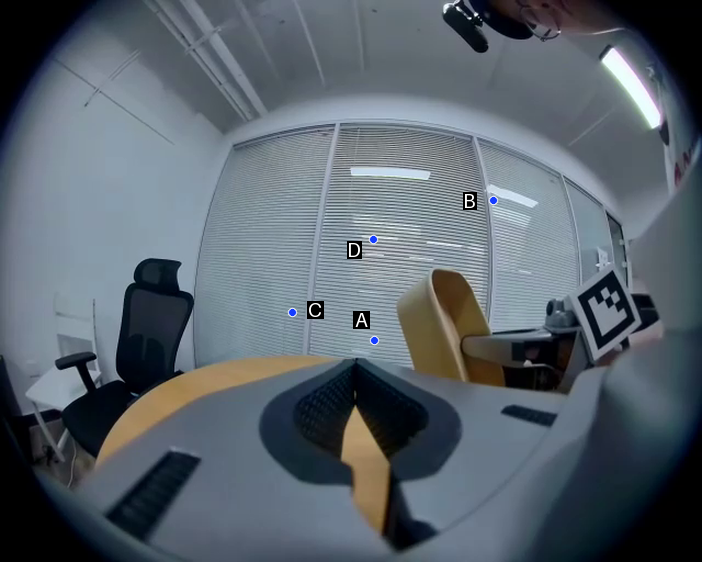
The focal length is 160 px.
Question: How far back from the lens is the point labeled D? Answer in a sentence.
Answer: Judging by eye, the point labeled D is 0.859 m from the camera.

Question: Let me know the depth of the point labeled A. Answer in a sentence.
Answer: The camera depth at the point labeled A is 0.832 m.

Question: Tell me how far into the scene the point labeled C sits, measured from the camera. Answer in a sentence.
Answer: The point labeled C is at a depth of 0.893 m.

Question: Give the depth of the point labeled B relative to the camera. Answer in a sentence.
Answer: Seen from the camera, the point labeled B lies at a depth of 0.781 m.

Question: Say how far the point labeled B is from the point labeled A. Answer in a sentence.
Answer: As the crow flies, the point labeled B to the point labeled A is 1.115 m.

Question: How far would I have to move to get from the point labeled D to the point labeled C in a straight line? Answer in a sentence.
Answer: The distance separating the point labeled D and the point labeled C is roughly 0.600 m.

